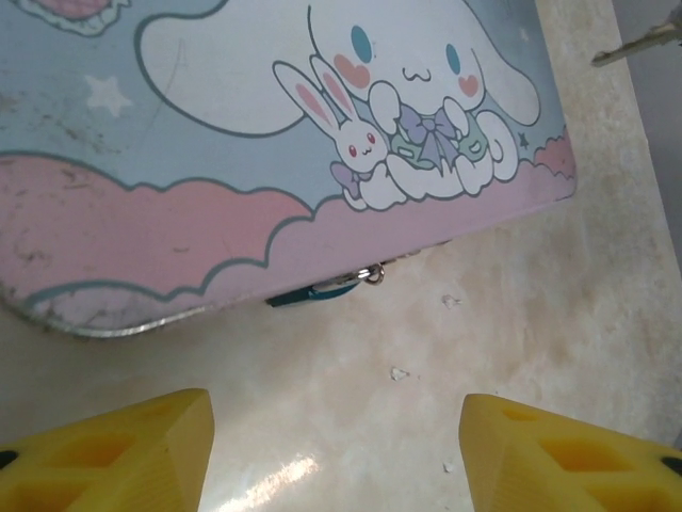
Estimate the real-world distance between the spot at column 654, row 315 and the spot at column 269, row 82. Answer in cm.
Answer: 48 centimeters
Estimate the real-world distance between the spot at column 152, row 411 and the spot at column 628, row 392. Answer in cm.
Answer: 39 centimeters
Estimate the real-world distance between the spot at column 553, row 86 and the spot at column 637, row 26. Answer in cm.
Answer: 55 centimeters
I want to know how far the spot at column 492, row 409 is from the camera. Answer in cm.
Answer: 8 centimeters
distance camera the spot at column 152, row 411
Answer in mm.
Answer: 80 millimeters
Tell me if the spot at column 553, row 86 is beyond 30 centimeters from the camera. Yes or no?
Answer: no
